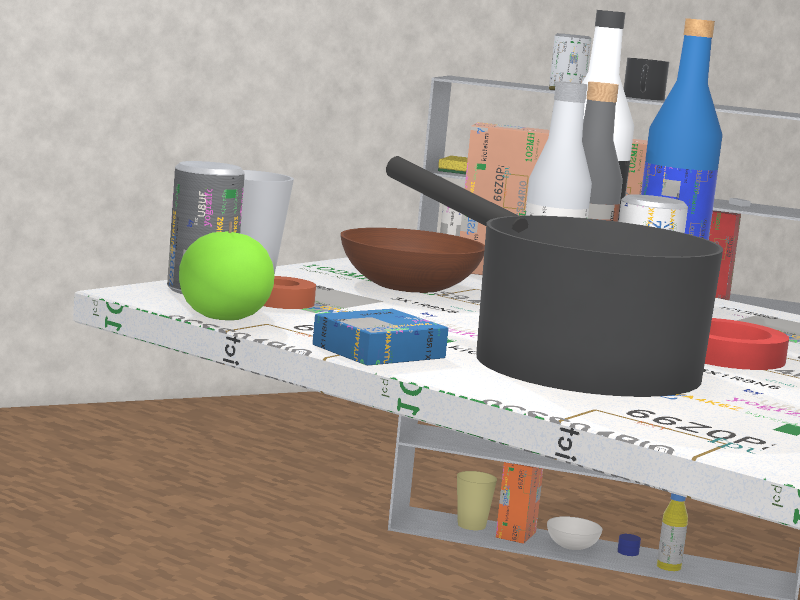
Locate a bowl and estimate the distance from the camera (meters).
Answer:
[410, 264], 1.584 meters

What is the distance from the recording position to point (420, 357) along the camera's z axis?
1.329 meters

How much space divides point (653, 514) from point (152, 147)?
1.546 m

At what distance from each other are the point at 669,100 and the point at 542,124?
118.22 inches

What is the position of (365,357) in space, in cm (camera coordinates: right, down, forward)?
(-2.8, 4.7, 129.4)

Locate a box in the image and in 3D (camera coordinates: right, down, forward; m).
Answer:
[380, 336], at (-0.016, 0.030, 1.296)

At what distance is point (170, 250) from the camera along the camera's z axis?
1.513m

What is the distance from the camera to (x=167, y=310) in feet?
4.696

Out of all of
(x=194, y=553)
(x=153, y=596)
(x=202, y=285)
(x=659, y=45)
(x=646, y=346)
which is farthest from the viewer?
(x=659, y=45)

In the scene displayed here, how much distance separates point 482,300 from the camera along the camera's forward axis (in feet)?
4.412

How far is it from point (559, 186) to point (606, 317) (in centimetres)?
26.3

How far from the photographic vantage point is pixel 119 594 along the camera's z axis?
2.870m

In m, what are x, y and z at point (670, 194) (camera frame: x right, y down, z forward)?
(0.279, -0.109, 1.637)

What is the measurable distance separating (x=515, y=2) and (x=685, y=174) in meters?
2.949

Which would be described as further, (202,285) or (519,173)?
(519,173)

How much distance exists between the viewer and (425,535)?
332.9 cm

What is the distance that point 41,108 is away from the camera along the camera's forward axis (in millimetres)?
3866

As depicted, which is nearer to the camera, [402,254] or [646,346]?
[646,346]

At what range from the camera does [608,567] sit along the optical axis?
324.0cm
